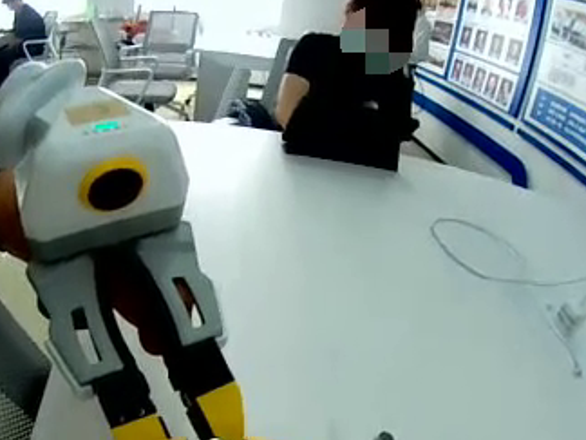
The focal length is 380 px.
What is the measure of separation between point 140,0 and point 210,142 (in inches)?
164.52

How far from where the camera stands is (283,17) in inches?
160.34

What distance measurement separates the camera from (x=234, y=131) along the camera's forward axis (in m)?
0.729

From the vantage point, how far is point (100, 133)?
5.07 inches

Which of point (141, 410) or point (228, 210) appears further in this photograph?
point (228, 210)

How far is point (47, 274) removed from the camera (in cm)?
14.3

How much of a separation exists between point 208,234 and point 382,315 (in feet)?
0.668

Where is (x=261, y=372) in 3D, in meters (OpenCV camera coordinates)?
(-0.021, 0.114, 0.272)

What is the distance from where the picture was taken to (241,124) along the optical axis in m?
1.287

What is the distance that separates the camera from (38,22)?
2.877 m

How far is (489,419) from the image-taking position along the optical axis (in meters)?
0.275

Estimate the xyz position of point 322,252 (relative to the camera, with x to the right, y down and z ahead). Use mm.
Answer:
(34, 36, 431)

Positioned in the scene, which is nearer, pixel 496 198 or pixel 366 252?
pixel 366 252

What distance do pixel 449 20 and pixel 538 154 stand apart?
183.9 cm

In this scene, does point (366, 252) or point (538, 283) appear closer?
point (366, 252)

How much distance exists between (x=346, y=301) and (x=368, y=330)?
40 mm

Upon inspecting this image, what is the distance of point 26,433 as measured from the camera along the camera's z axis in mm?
190

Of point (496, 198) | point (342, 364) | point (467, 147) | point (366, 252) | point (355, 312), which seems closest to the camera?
point (342, 364)

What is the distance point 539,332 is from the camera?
402mm

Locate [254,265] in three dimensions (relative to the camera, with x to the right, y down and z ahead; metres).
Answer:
(-0.039, 0.046, 0.382)

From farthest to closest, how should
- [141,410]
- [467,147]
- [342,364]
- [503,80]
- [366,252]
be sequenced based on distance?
[467,147] → [503,80] → [366,252] → [342,364] → [141,410]

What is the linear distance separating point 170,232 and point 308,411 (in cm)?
16.7

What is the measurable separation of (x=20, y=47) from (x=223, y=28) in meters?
2.259
